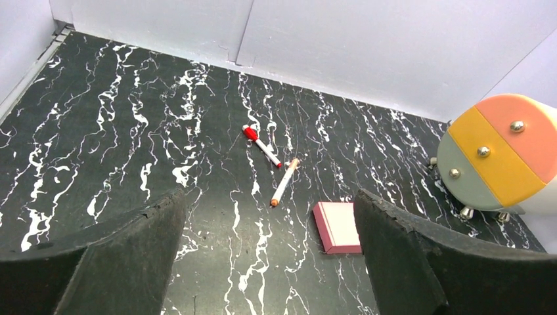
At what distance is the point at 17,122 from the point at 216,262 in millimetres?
361

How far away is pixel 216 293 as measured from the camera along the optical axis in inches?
14.14

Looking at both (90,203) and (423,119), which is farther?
(423,119)

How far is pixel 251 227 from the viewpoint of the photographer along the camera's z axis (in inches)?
17.27

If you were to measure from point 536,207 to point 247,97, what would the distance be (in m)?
0.630

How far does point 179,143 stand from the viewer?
1.631 ft

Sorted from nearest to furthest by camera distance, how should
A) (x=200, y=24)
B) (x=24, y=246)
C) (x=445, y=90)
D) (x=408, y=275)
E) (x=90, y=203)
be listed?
(x=408, y=275) < (x=24, y=246) < (x=90, y=203) < (x=200, y=24) < (x=445, y=90)

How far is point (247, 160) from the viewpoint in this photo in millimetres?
526

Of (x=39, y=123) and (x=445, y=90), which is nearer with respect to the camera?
(x=39, y=123)

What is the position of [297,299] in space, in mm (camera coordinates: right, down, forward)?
(34, 192, 390)

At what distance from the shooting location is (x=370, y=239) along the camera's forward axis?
123 millimetres

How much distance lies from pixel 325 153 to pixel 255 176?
0.188 m

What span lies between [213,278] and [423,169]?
58.6 cm

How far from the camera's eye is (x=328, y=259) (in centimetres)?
44.7

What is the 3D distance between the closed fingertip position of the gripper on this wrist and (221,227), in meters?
0.293

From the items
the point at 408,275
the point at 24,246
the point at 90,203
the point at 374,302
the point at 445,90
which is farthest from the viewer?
the point at 445,90

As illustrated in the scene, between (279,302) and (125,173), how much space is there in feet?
0.950

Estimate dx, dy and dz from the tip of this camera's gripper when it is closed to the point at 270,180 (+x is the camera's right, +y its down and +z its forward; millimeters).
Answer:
(-2, 18, 365)

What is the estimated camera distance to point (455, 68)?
807mm

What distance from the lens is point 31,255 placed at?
0.202 ft

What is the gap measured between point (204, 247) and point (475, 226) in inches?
23.74

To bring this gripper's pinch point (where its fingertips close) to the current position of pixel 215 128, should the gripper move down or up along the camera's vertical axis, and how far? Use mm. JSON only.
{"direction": "up", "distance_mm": 78}

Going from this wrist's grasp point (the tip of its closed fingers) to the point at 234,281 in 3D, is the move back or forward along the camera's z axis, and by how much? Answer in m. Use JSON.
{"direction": "forward", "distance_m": 0.227}

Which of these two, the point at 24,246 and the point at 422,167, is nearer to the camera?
the point at 24,246

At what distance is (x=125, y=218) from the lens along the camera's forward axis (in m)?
0.101

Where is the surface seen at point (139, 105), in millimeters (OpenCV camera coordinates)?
(-247, -100, 522)

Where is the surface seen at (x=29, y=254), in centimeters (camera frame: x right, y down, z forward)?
(-5.5, 2.1, 6.3)
